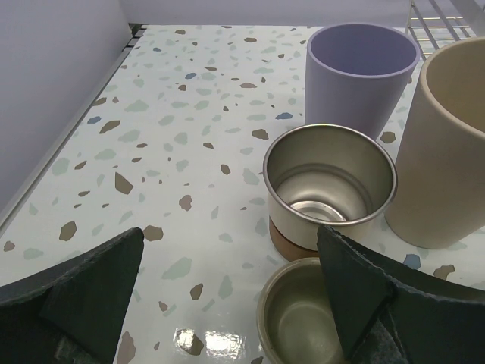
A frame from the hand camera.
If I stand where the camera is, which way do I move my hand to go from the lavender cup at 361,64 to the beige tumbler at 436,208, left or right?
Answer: Right
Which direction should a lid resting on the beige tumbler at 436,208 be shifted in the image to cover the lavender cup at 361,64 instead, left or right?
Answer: Left
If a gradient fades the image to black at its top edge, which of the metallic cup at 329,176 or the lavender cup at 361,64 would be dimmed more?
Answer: The lavender cup
